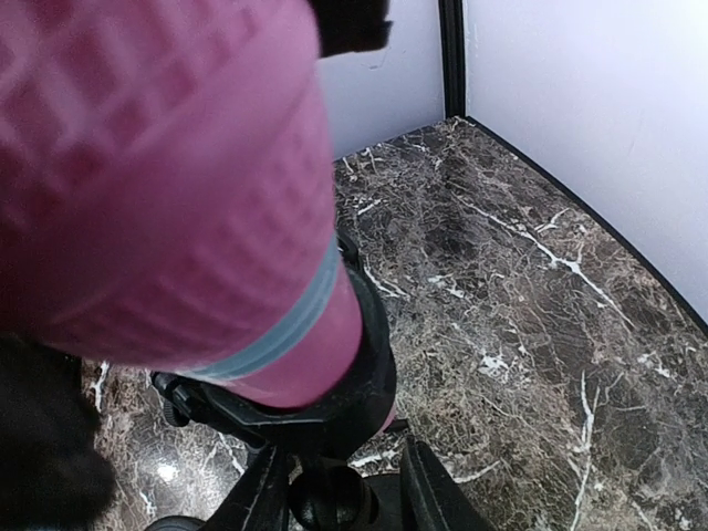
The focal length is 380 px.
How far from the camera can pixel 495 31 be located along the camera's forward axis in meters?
0.47

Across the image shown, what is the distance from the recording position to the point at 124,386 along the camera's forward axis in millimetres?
390

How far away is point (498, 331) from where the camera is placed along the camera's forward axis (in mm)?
360

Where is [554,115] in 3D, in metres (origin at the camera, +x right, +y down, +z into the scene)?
(0.295, -0.211, 0.446)

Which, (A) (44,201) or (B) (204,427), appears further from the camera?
(B) (204,427)

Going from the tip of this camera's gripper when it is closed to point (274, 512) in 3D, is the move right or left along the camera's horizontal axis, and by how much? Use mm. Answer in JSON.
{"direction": "left", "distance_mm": 18}

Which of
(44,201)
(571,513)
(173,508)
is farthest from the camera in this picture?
(173,508)

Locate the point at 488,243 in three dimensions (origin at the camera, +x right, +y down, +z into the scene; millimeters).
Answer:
(172, -27, 430)

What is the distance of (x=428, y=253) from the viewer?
439 mm

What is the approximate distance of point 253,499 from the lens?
0.07 metres

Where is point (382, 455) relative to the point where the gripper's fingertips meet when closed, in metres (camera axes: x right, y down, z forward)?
(0.033, 0.114, 0.212)

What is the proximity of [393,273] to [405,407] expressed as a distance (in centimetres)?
15.7

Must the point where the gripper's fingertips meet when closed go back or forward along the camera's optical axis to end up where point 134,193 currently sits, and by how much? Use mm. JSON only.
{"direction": "back", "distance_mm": 65}

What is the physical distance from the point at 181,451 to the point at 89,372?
19.7 cm

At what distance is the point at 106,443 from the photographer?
0.34 meters

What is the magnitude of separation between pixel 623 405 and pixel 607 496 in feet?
0.29

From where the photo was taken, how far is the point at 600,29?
30.3 centimetres

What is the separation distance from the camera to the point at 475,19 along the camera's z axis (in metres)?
0.49

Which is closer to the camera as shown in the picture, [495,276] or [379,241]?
[495,276]

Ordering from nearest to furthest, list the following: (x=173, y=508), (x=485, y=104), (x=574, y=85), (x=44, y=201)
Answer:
(x=44, y=201)
(x=173, y=508)
(x=574, y=85)
(x=485, y=104)

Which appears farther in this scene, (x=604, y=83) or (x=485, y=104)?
(x=485, y=104)

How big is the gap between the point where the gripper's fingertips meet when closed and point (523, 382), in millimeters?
289

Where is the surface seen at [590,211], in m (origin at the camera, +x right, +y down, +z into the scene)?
(0.337, -0.075, 0.440)

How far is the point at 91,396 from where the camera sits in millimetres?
387

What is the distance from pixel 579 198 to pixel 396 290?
1.011ft

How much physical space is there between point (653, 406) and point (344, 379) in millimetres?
375

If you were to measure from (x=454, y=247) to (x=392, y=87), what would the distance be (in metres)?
0.33
